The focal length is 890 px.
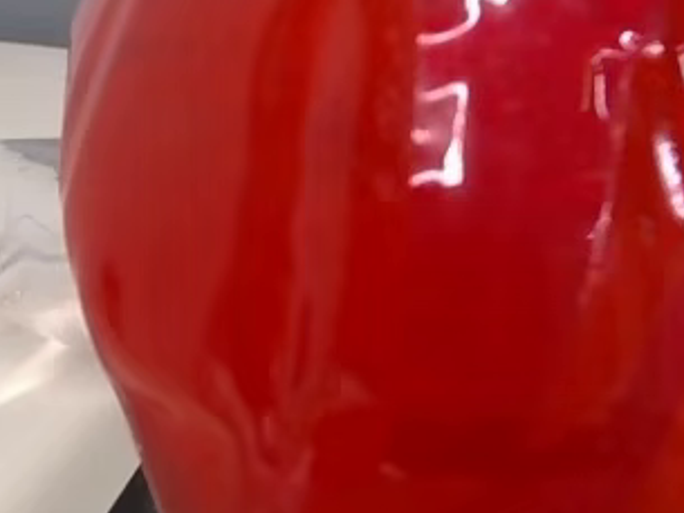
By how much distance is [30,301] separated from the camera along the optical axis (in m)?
0.277

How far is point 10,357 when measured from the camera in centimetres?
26.9

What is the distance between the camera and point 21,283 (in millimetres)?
281

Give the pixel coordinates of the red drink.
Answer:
[451, 334]

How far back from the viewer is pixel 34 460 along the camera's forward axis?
227 mm

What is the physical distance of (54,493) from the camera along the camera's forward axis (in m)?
0.216
